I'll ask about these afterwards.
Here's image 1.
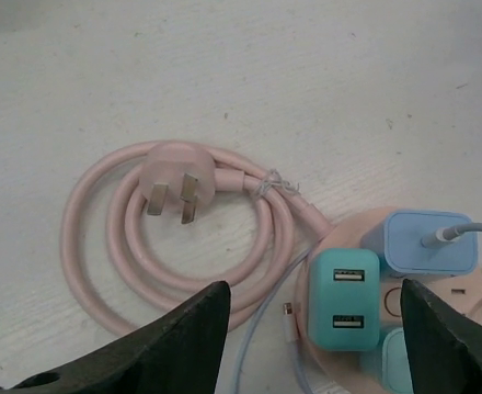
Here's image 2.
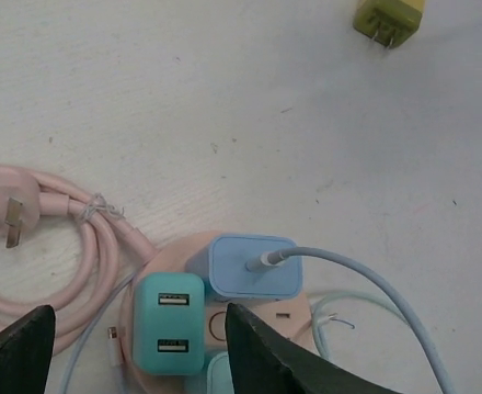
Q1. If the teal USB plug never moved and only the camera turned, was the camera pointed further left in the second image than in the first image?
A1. no

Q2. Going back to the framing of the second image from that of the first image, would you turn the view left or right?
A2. right

